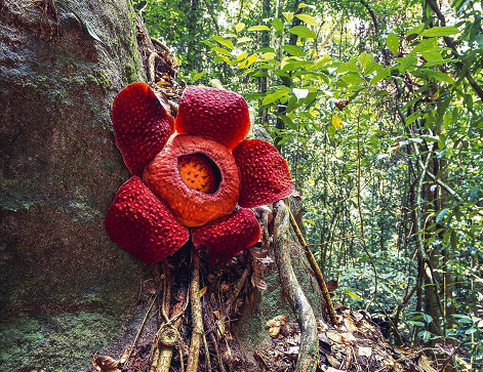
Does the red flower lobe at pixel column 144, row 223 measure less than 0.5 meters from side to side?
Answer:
yep
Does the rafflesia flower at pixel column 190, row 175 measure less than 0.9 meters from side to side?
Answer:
yep
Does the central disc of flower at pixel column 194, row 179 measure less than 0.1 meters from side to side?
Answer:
nope
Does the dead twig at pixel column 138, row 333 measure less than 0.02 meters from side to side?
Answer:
yep
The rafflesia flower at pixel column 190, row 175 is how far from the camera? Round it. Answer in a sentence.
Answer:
Relative to the camera, the rafflesia flower at pixel column 190, row 175 sits at a depth of 131 centimeters.
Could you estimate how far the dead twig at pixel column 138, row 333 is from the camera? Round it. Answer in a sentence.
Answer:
Relative to the camera, the dead twig at pixel column 138, row 333 sits at a depth of 122 centimeters.
